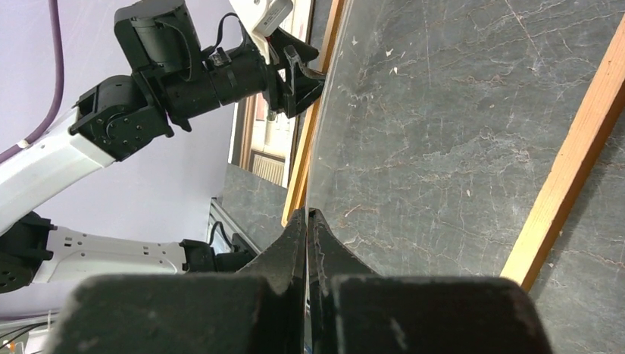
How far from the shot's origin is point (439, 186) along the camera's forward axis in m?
0.308

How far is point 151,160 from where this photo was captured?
811 millimetres

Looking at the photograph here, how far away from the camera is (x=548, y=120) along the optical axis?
236mm

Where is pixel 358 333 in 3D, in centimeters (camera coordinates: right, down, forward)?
(0.4, 1.4, 3.0)

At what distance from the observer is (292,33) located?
0.551m

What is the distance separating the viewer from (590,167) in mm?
211

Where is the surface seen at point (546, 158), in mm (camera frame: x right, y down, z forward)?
(169, -14, 235)

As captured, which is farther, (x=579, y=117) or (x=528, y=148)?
(x=528, y=148)

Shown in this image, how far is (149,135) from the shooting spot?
1.150 feet

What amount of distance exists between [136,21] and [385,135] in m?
0.268

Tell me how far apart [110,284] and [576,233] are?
273 mm

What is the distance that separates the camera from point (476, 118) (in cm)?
28.2

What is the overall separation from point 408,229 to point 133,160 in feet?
2.327

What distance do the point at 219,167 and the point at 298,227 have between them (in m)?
0.829

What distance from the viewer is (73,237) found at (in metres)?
0.465

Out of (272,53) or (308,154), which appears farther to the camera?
(308,154)

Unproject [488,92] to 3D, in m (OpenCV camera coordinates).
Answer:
(0.147, -0.071, 0.274)

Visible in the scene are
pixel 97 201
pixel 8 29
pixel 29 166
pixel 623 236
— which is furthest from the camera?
pixel 97 201

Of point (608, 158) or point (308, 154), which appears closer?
point (608, 158)

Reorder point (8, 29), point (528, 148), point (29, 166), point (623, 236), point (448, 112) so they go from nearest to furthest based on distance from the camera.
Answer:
point (623, 236) → point (528, 148) → point (448, 112) → point (29, 166) → point (8, 29)

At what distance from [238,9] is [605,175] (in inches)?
12.70

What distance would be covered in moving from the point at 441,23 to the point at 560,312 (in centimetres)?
26.2

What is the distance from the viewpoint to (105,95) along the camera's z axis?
13.29 inches
